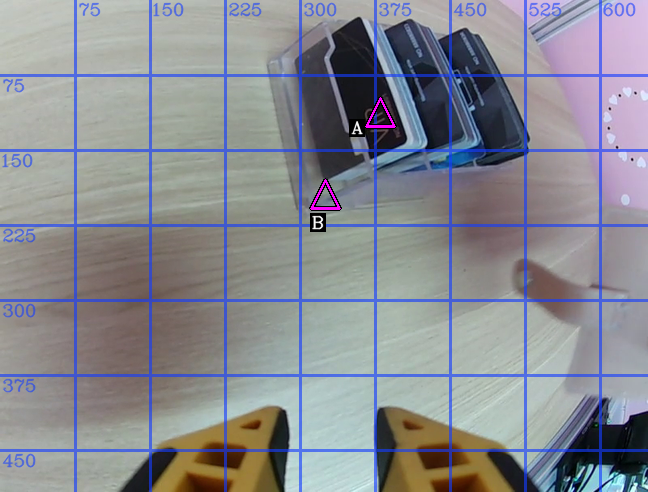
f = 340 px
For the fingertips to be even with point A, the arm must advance 0.111 m.
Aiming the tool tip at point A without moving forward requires 0.025 m to the right and 0.074 m up.
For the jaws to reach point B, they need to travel 0.002 m to the left, 0.027 m up and 0.121 m forward.
